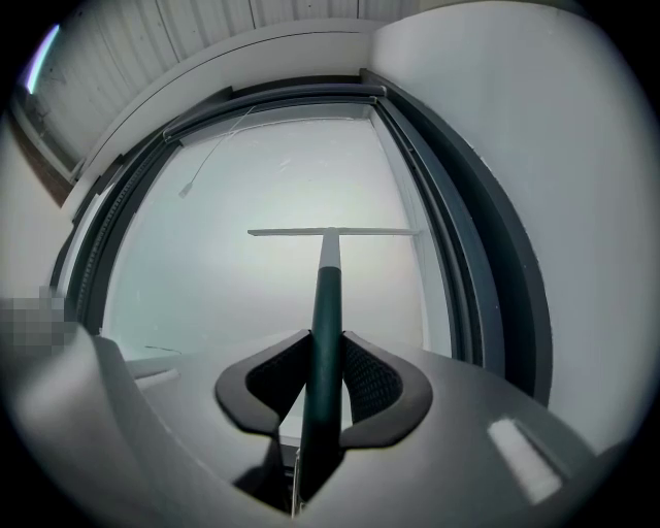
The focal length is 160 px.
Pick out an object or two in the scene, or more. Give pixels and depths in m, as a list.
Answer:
- handle (327, 310): 0.107 m
- level blade (330, 234): 0.146 m

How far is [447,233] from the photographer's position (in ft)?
0.496

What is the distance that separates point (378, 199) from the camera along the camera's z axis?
25.6cm

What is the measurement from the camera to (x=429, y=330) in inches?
6.60

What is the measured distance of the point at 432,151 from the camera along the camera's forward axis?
0.194 m

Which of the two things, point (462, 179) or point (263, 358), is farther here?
point (462, 179)

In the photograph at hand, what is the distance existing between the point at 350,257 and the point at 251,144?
429 mm

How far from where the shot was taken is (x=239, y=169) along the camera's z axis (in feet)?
1.000

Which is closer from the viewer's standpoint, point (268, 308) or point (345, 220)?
point (268, 308)

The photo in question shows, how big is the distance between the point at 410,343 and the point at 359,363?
0.130 meters

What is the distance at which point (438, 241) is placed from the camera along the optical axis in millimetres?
163

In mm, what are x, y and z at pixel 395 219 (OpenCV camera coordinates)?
(105, -68, 239)

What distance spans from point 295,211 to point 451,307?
252 millimetres

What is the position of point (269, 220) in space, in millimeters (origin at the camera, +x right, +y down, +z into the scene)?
(-101, -67, 242)

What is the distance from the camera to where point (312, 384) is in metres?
0.081

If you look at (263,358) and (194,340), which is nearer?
(263,358)

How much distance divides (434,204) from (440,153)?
103mm

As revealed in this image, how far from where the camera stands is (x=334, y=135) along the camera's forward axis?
348 millimetres
